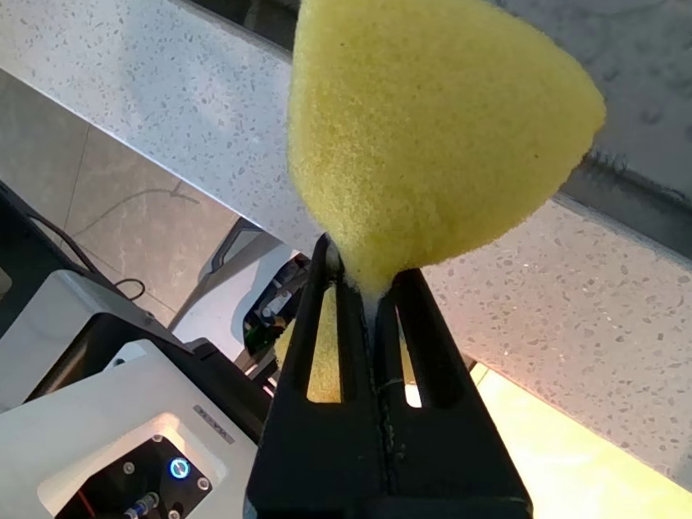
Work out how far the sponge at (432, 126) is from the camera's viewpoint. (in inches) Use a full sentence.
From the look of it, the sponge at (432, 126) is 3.6 inches from the camera.
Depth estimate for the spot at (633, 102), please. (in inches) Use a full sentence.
Measured from the camera, the spot at (633, 102) is 17.1 inches away.
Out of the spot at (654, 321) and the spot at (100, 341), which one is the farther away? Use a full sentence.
Of the spot at (654, 321) and the spot at (100, 341), the more remote from the camera is the spot at (100, 341).
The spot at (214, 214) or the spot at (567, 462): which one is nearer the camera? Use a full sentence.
Of the spot at (214, 214) and the spot at (567, 462), the shallower in depth is the spot at (567, 462).
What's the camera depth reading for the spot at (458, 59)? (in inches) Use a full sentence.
The camera sees the spot at (458, 59) at a depth of 3.5 inches.
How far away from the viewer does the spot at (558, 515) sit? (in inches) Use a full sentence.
Along the camera's viewing axis, the spot at (558, 515) is 49.6 inches out.
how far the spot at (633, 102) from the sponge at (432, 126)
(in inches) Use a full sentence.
Between the spot at (633, 102) and the sponge at (432, 126), the distance is 16.3 inches.
